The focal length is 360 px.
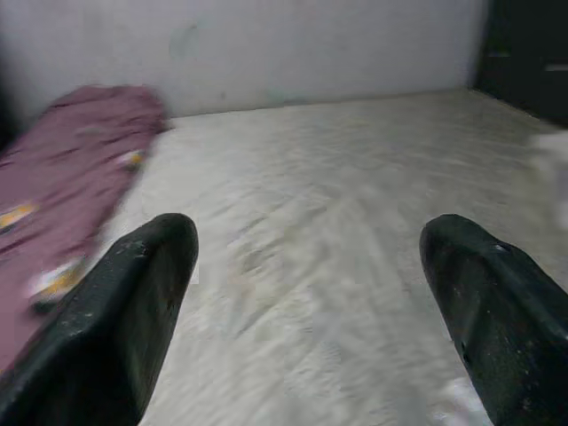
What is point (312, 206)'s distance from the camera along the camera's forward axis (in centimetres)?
82.2

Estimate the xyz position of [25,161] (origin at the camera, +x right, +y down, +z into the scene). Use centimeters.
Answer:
(-76.7, -15.6, 105.0)

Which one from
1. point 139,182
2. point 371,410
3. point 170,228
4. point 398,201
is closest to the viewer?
point 170,228

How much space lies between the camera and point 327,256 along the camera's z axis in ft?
2.215

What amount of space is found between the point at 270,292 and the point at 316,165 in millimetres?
479

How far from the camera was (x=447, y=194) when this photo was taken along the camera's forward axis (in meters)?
0.829

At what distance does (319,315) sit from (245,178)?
0.492m

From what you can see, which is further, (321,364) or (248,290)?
(248,290)

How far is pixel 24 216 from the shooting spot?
0.822 meters

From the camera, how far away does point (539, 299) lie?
2.41 inches

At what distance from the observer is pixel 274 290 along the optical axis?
2.010ft

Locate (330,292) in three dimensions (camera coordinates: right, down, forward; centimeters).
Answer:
(7.1, 13.0, 60.0)

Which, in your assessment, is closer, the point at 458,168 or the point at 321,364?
the point at 321,364

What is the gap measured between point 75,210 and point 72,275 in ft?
0.741

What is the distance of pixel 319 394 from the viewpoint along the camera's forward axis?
0.457m

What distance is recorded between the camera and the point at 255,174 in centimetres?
97.0

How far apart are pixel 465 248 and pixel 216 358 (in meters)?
0.494

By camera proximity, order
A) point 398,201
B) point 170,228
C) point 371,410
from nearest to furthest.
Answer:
point 170,228
point 371,410
point 398,201

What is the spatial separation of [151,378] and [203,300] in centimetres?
55.2

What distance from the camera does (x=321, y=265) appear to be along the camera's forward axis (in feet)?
2.150

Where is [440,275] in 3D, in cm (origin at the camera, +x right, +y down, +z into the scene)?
(3.9, 1.6, 9.2)

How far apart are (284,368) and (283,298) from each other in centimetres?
12.7

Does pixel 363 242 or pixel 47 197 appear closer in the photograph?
pixel 363 242
